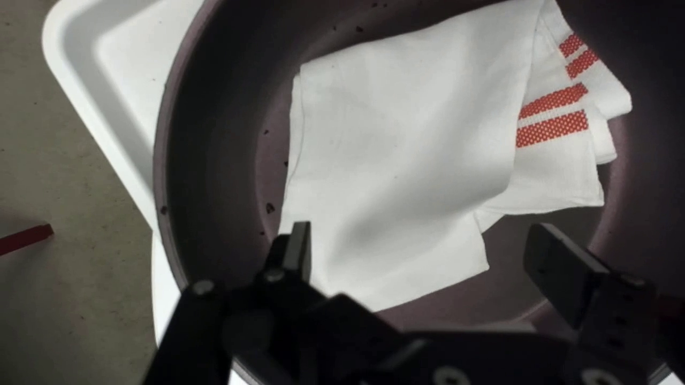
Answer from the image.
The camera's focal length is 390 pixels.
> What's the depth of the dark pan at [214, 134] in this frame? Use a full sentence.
The distance from the camera to the dark pan at [214, 134] is 0.244 metres.
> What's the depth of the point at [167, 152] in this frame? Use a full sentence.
The distance from the camera to the point at [167, 152] is 0.217 metres.
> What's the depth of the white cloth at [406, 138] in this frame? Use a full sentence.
The distance from the camera to the white cloth at [406, 138] is 0.239 metres.
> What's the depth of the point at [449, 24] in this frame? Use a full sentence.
The distance from the camera to the point at [449, 24] is 0.231 metres.
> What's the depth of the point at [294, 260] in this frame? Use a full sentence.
The distance from the camera to the point at [294, 260] is 0.125 metres.
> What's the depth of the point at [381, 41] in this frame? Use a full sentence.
The distance from the camera to the point at [381, 41] is 0.236 metres.
